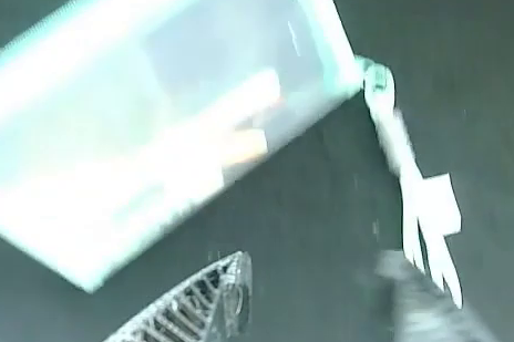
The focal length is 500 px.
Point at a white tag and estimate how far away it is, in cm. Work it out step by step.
Position in the image: (439, 203)
Endpoints: (430, 177), (446, 235)
Apparent span = √((446 − 430)² + (235 − 177)²) = 60 px
Real span ≈ 4.0 cm
Distance from the camera = focal length × real span / apparent span = 500 × 4.0 / 60 = 33.3 cm
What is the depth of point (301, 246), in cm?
34.2
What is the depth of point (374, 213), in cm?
34.0
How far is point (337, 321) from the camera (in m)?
0.328
